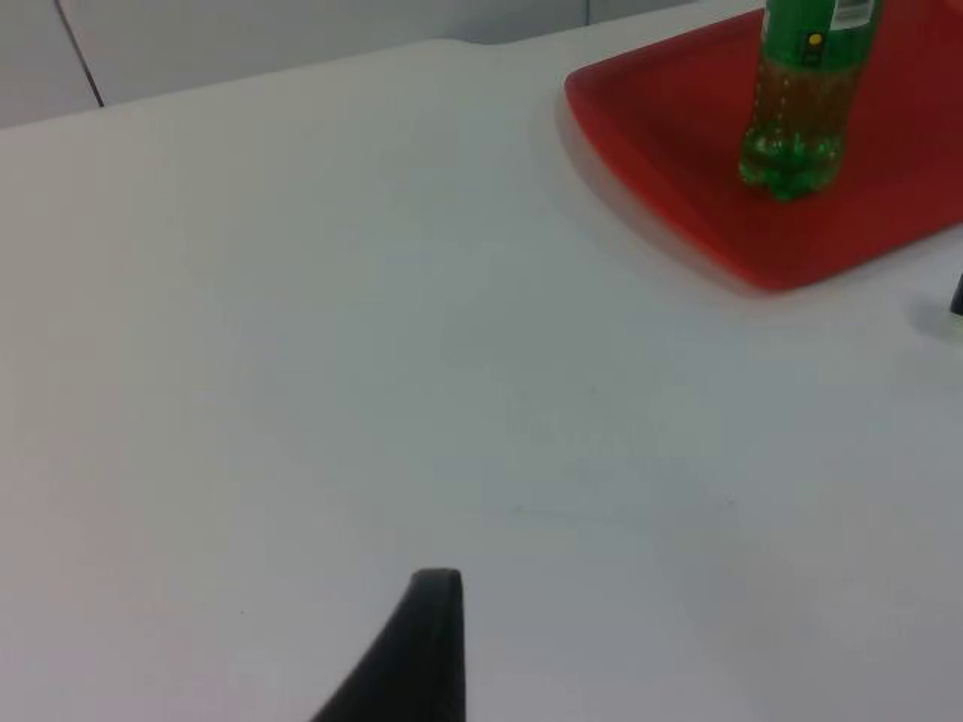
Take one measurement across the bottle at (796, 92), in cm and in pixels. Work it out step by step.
Real span: about 5.3 cm
Edges: (757, 85), (850, 103)
Apparent span = sqrt((850 - 757)^2 + (103 - 85)^2) = 95 px
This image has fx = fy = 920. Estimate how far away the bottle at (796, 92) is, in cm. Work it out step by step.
Depth = focal length * real span / apparent span = 920 * 5.3 / 95 = 51.3 cm
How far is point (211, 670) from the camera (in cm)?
40.9
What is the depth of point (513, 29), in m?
0.753
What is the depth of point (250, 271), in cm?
57.6
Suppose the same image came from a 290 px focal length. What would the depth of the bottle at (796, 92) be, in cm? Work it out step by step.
Depth = focal length * real span / apparent span = 290 * 5.3 / 95 = 16.2 cm
